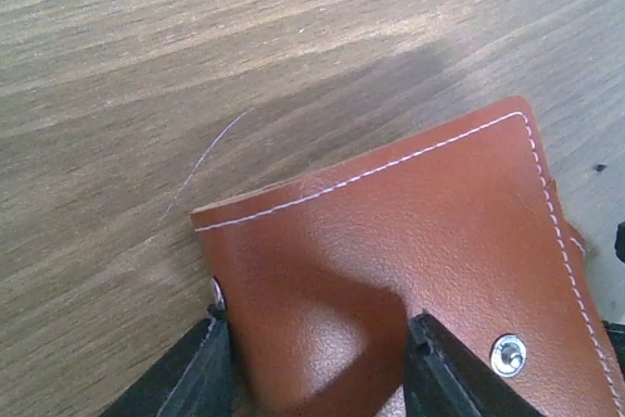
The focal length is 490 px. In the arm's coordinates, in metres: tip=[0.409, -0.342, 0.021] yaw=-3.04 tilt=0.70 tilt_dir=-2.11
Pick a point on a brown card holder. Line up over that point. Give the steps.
Brown card holder: pixel (443, 222)
Where the gripper would land: (315, 349)
Error right in the picture ≈ 0.024 m
Error up in the picture ≈ 0.024 m
Picture right, in the arm's axes = (cos(yaw), sin(yaw)) = (cos(-3.04), sin(-3.04)) = (-0.995, -0.101)
Picture up, in the arm's axes = (-sin(yaw), cos(yaw)) = (0.101, -0.995)
Move = error right × picture right + error up × picture up = 0.024 × (-0.995, -0.101) + 0.024 × (0.101, -0.995) = (-0.021, -0.026) m
Goal = tip + move = (0.409, -0.342) + (-0.021, -0.026) = (0.388, -0.368) m
Distance to move = √((-0.021)² + (-0.026)²) = 0.033 m
Already lined up (within 0.02 m)? 0.033 ≥ 0.02, so no
